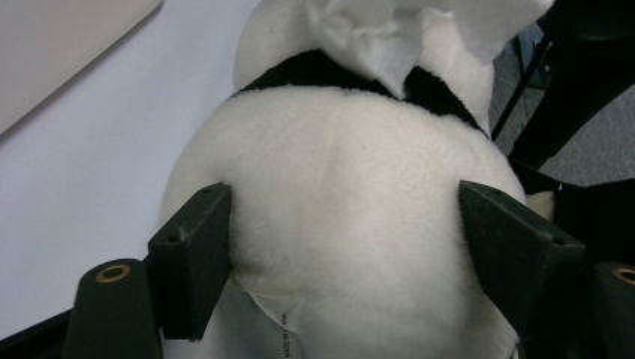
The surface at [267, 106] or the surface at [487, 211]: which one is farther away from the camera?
The more distant is the surface at [267, 106].
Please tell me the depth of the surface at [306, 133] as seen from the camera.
Depth: 9 centimetres.
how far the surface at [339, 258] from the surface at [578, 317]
Roughly 5 centimetres.
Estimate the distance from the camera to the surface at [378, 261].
The depth is 8 centimetres.
